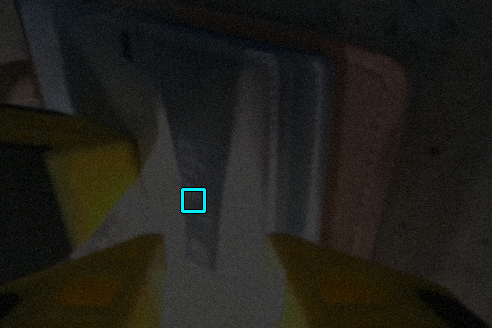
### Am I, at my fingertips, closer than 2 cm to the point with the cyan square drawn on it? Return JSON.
{"estimate": false}

